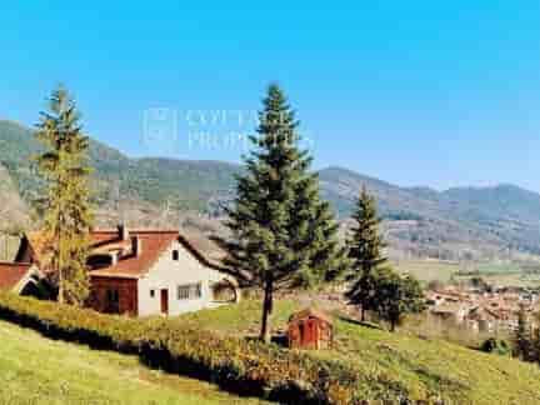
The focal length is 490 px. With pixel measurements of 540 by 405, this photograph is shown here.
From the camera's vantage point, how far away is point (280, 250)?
2715 cm

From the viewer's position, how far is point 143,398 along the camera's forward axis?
9.54 meters

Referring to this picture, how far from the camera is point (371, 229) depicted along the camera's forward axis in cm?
4462

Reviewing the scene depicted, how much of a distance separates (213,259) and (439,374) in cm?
2116

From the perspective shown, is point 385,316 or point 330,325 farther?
point 385,316

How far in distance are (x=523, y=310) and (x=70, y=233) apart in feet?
156

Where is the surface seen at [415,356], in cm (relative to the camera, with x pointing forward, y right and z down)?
(2932, 840, 898)

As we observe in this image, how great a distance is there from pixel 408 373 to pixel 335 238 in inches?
325

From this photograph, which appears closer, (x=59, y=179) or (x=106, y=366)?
(x=106, y=366)

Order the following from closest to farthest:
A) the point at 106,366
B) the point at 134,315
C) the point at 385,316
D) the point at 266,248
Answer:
the point at 106,366 < the point at 266,248 < the point at 134,315 < the point at 385,316

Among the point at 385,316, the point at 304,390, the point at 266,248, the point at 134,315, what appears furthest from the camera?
the point at 385,316

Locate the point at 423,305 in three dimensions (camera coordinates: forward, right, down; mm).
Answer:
(42915, 12916, 8766)

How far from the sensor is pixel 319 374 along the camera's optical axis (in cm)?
1097

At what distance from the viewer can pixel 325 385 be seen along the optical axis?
407 inches

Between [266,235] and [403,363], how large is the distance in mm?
10207

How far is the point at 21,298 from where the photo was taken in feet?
70.8

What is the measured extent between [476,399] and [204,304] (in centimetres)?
2131

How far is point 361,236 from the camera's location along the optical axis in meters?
44.6

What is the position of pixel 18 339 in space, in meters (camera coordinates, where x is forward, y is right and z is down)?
(14.94, -7.99, 4.35)

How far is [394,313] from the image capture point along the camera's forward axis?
42.8 metres

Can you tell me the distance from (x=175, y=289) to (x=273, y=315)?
25.8ft

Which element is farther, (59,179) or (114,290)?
(114,290)

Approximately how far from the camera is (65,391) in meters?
9.24
